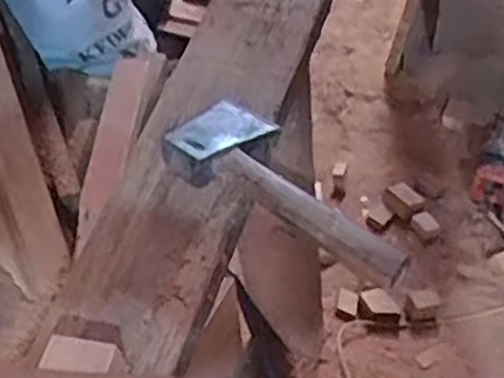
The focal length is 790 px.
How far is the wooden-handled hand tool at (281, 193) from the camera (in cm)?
73.0
